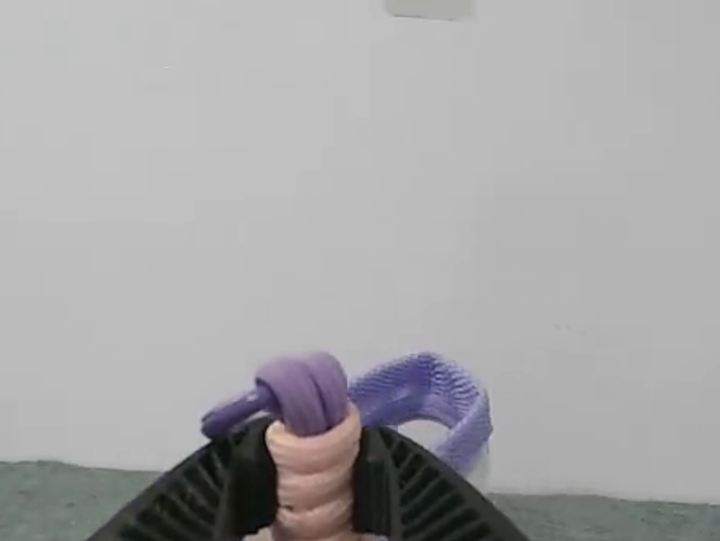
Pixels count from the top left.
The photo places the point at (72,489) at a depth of 0.541m.
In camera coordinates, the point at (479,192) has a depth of 0.488m.
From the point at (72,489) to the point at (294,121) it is 0.324m.
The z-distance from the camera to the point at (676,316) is 0.491m.
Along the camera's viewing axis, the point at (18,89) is 0.512m out.
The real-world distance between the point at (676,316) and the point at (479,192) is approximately 0.160m.
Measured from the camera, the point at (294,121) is 0.492m away.
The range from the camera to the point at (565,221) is 0.485m.
